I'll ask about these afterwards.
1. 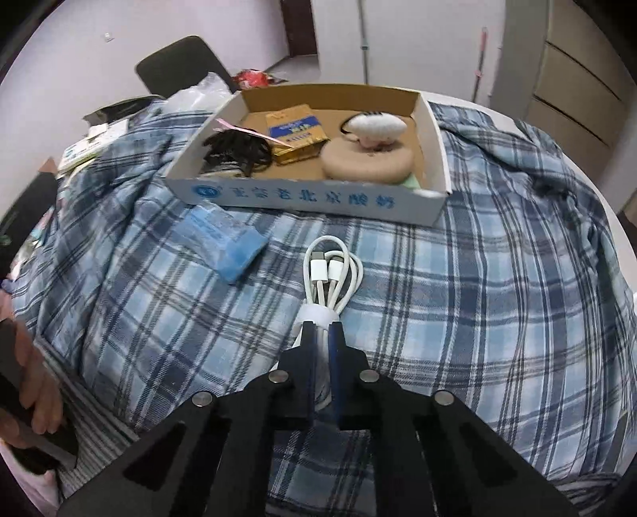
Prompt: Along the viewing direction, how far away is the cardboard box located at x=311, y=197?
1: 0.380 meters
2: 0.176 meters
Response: 2

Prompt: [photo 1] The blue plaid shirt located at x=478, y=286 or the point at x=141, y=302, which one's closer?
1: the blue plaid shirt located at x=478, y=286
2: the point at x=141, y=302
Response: 1

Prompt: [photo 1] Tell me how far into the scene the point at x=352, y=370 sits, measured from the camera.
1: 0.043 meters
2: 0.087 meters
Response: 2

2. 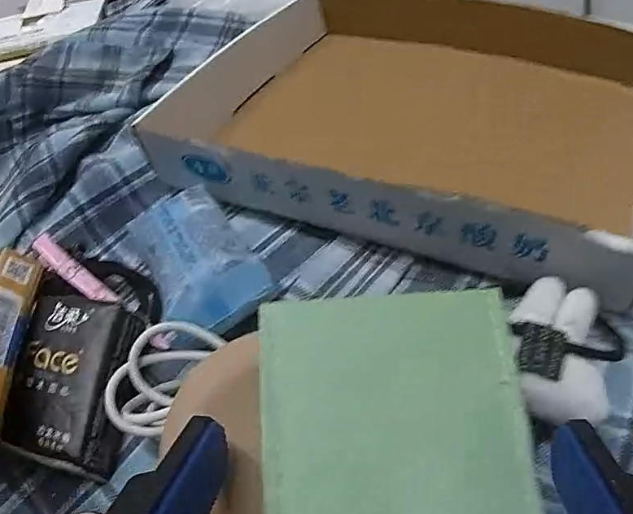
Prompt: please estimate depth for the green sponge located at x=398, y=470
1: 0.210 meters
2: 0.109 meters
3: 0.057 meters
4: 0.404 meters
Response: 2

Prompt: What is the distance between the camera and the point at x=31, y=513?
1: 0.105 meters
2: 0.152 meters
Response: 2

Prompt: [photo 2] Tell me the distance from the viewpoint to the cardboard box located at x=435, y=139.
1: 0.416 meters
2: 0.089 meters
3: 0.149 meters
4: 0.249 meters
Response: 4

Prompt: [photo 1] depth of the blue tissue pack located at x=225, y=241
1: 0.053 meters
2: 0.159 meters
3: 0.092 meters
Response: 2

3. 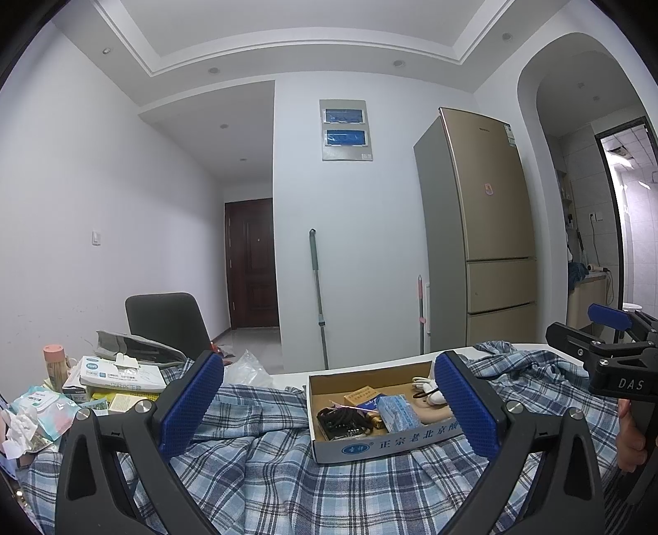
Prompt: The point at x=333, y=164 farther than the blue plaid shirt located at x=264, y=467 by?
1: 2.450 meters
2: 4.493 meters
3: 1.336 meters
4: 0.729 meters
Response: 3

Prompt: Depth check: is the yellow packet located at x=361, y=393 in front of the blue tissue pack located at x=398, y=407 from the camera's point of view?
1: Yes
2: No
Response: 2

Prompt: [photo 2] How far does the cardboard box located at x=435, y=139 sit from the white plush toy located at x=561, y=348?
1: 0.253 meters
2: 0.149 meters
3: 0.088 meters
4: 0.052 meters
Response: 2

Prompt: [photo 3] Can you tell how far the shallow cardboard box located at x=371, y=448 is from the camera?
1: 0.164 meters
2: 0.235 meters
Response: 2

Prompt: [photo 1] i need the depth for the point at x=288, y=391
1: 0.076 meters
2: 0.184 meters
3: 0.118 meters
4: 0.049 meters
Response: 1

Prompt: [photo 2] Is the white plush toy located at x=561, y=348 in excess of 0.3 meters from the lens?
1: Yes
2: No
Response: 2

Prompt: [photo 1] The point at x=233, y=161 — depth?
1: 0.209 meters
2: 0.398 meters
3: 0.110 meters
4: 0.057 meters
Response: 1

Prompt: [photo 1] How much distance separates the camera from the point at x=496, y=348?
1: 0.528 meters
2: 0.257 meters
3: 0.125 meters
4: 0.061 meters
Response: 3

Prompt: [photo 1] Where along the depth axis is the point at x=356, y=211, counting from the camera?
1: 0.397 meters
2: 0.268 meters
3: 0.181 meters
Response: 3

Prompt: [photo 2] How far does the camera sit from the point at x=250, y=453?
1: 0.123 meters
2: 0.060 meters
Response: 1

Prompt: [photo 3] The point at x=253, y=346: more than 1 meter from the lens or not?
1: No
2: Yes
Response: 2

